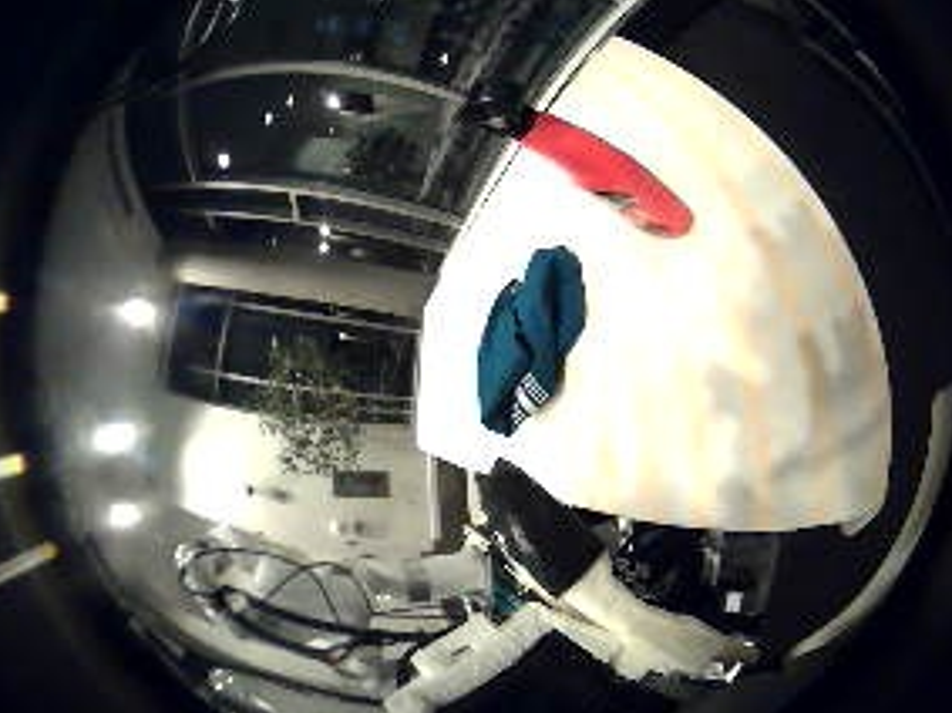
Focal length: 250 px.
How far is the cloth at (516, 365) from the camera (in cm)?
41.5
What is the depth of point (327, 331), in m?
3.566
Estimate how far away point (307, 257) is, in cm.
246.3
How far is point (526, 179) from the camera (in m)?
0.651
